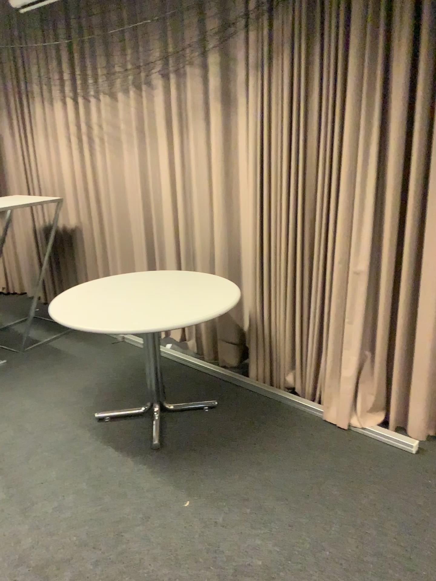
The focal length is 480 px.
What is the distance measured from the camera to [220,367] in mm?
3277

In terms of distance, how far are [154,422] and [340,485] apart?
946mm

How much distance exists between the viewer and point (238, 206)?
2.90 metres

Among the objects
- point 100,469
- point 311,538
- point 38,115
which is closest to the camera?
point 311,538

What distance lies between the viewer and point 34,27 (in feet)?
12.5

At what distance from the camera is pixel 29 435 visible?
260cm

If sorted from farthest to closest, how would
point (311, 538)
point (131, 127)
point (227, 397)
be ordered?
point (131, 127) → point (227, 397) → point (311, 538)

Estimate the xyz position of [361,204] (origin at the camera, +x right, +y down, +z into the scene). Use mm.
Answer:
(695, -385, 2330)

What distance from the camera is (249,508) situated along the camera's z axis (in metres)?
2.04

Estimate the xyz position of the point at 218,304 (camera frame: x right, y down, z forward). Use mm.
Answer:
(5, 98, 2367)

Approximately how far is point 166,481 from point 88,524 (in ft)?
1.26

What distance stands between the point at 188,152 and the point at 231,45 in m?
0.66

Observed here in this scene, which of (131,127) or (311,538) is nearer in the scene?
(311,538)

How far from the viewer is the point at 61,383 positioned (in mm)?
3143

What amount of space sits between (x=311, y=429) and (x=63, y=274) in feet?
9.02

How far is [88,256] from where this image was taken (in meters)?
4.09

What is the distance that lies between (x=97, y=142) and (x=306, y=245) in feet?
6.33

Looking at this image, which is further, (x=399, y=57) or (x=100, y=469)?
(x=100, y=469)

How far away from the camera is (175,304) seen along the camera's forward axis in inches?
94.1

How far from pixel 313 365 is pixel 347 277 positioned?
0.59 meters

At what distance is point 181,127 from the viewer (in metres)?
3.03

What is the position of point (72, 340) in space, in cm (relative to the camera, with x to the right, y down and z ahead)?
(-113, 44, 378)

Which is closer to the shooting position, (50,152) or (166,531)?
(166,531)
